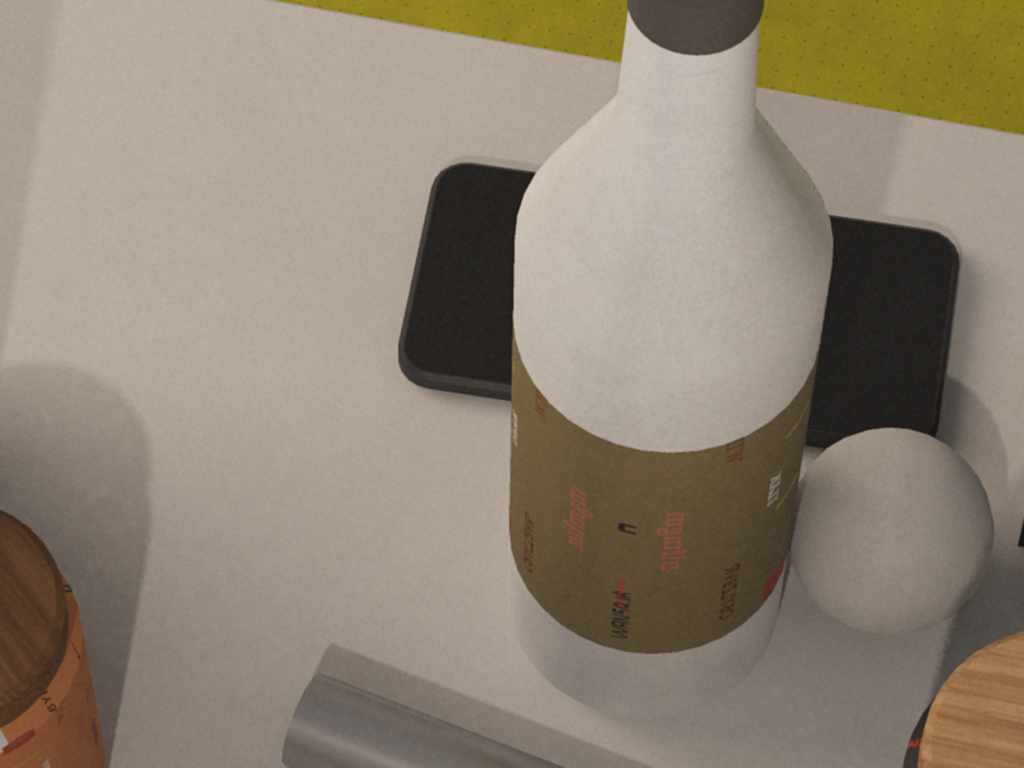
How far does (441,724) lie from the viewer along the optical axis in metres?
1.048

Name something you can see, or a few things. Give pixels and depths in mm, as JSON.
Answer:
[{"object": "ball", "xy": [891, 531], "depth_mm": 1044}]

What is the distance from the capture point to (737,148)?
879mm

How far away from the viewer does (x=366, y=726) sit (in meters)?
1.043

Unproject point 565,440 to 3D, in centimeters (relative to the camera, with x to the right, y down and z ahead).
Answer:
(1.3, 1.4, 95.9)

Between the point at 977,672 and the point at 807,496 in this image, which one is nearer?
the point at 977,672

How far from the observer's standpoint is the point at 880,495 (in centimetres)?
104.6

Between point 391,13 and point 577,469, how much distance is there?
113.1cm

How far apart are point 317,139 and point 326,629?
164 millimetres

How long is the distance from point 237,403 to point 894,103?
978 millimetres

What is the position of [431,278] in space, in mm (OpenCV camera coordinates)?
(-23, -31, 1135)

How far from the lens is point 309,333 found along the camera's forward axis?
113.5 cm

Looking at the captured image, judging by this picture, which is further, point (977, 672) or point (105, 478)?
point (105, 478)

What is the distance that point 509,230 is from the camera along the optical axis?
3.753ft

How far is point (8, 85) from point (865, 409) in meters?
0.278

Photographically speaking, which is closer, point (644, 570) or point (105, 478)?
point (644, 570)

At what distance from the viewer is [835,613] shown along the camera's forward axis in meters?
1.064

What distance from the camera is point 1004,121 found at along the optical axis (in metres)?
2.042
